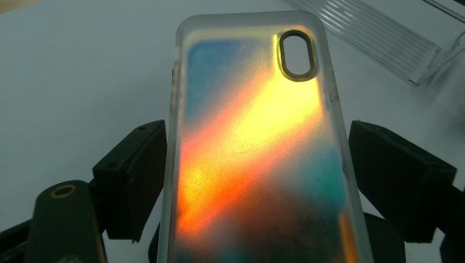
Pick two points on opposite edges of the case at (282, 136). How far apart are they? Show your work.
Real size ≈ 6.3 cm
Edge pixels: (169, 136), (346, 136)
Apparent size = 346 - 169 = 177 px
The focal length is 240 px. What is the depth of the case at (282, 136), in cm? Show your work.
Distance = focal length * real size / apparent size = 240 * 6.3 / 177 = 8.5 cm
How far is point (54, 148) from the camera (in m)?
0.174
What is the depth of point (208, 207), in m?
0.077
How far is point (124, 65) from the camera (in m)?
0.220
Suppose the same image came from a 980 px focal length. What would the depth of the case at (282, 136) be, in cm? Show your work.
Distance = focal length * real size / apparent size = 980 * 6.3 / 177 = 34.9 cm
